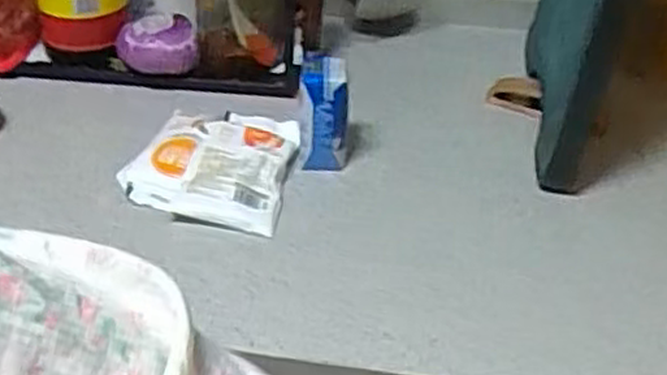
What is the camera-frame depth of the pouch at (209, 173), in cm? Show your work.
Opposite edges: (117, 173), (280, 211)
True span across the line of sight ≈ 16.3 cm
Apparent span = √((280 - 117)² + (211 - 173)²) = 167 px
Focal length ≈ 840 px
Depth = focal length × true span / apparent span = 840 × 16.3 / 167 = 82.0 cm
